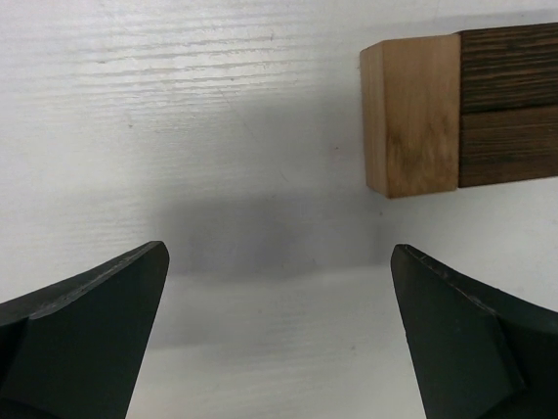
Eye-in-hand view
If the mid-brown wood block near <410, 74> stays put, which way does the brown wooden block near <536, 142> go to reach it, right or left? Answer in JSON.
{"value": "left"}
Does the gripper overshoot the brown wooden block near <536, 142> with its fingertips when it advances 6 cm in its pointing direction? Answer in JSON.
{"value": true}
